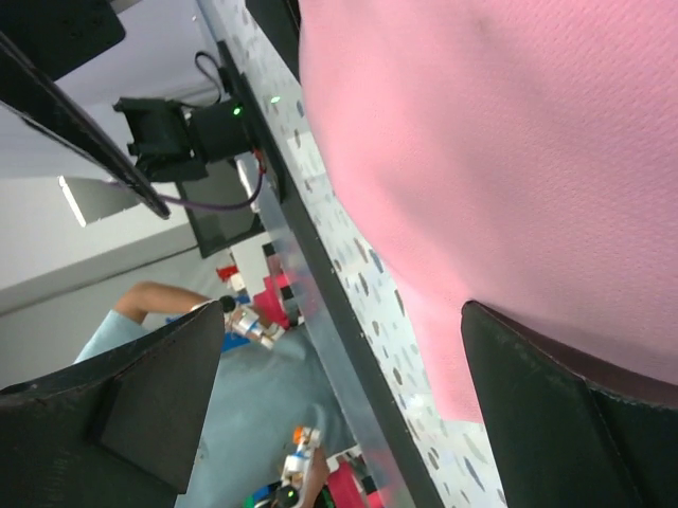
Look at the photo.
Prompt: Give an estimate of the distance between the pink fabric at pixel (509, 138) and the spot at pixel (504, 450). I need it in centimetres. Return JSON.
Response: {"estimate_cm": 8}

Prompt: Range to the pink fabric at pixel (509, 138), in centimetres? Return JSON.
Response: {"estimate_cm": 10}

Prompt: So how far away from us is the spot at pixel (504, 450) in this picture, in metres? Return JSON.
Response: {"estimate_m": 0.11}

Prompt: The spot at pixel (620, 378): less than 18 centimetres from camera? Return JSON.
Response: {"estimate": true}

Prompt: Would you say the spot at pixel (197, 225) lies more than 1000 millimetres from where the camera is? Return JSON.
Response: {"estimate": true}

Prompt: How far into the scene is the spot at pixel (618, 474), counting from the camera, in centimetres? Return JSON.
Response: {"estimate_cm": 7}

